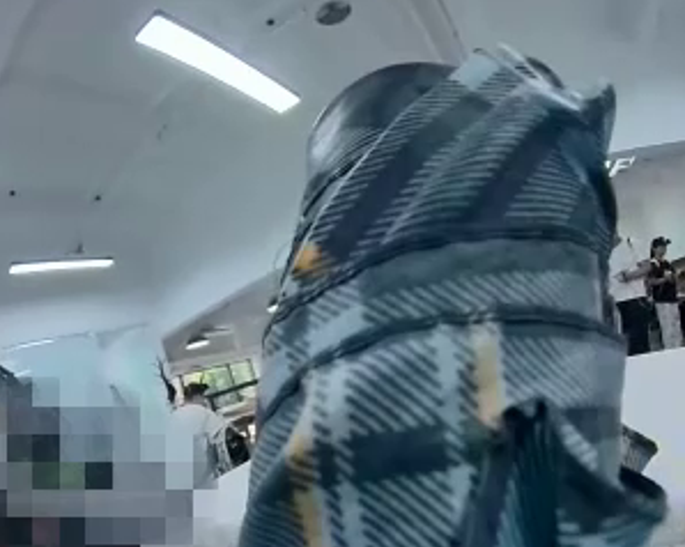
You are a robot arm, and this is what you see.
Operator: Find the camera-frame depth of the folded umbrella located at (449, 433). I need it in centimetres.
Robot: about 4.2 centimetres
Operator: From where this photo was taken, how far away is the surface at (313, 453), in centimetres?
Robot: about 4.7 centimetres
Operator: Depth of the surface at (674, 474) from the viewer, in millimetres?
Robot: about 212 millimetres
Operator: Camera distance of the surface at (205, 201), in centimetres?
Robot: about 389.1 centimetres
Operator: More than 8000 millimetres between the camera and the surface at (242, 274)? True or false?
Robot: false
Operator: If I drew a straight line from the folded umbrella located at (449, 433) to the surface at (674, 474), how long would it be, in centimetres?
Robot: about 39.9 centimetres
